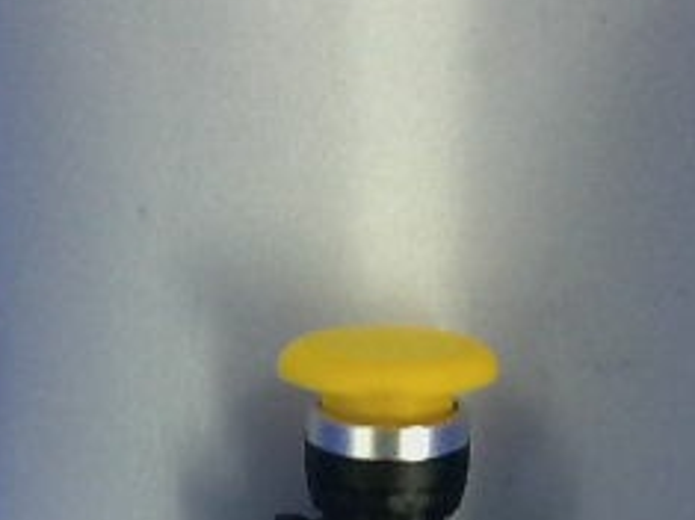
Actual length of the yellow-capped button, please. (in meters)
Around 0.039m.
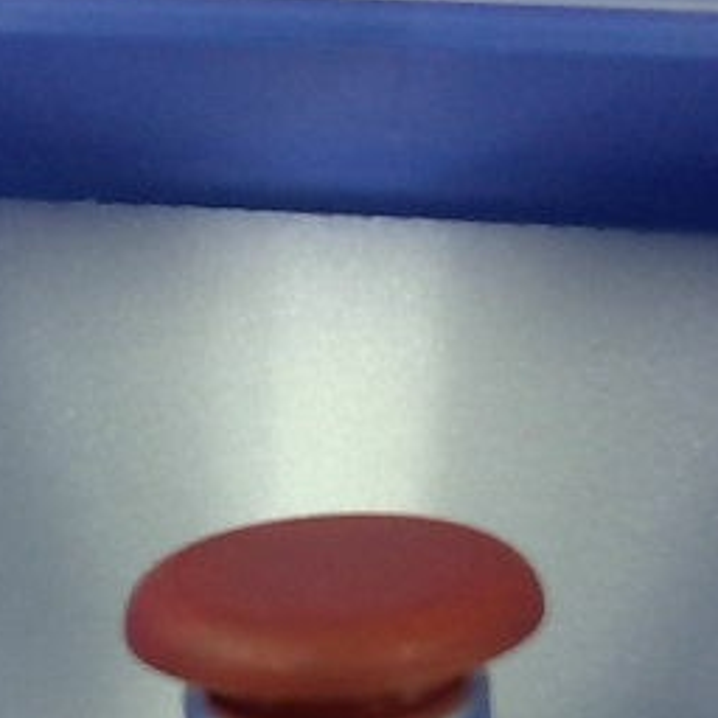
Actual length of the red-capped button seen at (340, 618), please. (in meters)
Around 0.046m.
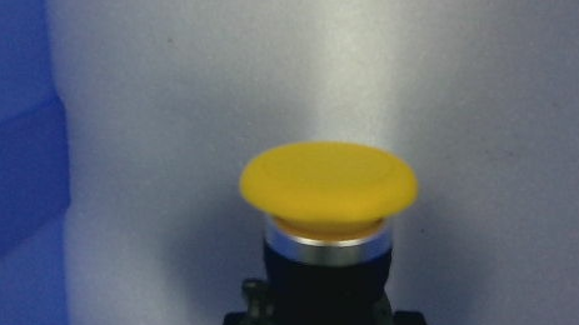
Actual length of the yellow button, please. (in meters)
Around 0.043m.
